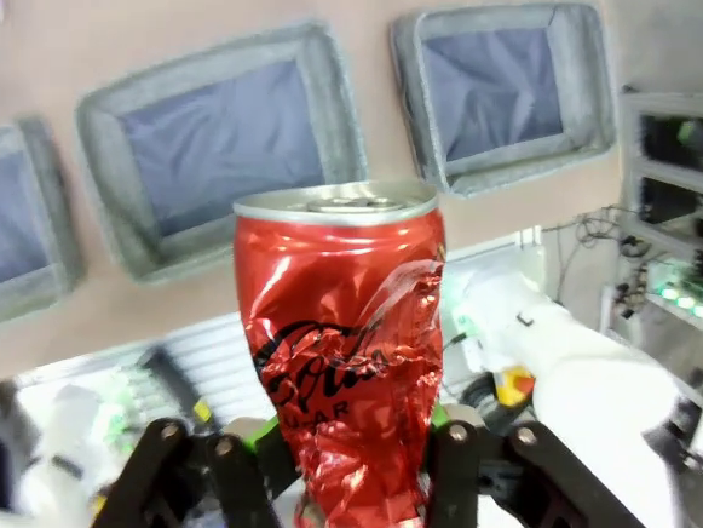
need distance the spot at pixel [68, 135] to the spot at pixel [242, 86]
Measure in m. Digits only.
0.222

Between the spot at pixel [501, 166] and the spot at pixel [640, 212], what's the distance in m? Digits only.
1.522

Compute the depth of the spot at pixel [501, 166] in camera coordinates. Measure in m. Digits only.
0.554

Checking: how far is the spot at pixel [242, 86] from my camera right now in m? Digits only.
0.466

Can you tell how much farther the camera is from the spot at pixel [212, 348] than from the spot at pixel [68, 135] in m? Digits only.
0.290

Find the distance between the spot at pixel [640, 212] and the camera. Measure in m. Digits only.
1.630

